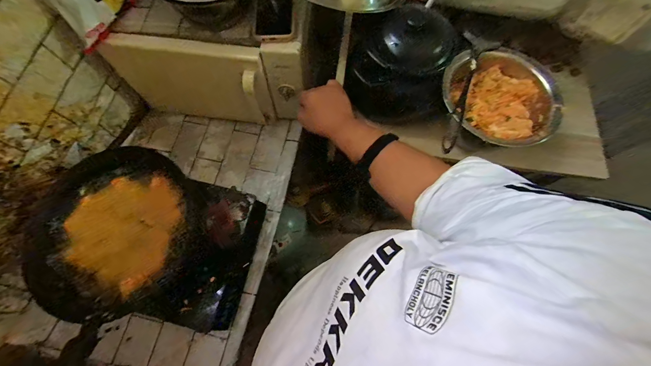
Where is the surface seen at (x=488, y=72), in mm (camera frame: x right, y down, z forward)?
(332, -225, 575)

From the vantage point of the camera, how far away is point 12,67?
0.507 meters

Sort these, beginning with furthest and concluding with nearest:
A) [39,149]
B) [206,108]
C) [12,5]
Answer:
[206,108] → [39,149] → [12,5]

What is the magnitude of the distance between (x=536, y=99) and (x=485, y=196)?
1.205 feet

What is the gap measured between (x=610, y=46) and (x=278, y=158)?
29.50 inches

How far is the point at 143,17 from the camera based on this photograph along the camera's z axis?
23.68 inches

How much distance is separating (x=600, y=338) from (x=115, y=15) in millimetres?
830

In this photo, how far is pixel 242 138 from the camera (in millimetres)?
777

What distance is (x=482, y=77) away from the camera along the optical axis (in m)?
0.579

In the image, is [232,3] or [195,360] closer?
[232,3]

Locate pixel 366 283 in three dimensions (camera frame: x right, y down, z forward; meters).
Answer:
(0.044, 0.108, 0.304)

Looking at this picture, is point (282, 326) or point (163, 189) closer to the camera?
point (282, 326)

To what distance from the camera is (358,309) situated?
287 millimetres

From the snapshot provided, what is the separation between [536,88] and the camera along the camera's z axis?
0.546m

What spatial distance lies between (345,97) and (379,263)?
327 mm

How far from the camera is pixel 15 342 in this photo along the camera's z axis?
563 mm

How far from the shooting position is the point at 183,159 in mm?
761

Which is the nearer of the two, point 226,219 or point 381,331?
point 381,331

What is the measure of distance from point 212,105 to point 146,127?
0.725 feet

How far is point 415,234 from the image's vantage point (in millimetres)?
347

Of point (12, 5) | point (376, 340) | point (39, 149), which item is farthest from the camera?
point (39, 149)

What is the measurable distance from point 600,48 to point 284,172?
0.747 metres

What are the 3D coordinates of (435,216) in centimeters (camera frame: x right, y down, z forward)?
(14.0, 4.3, 36.1)
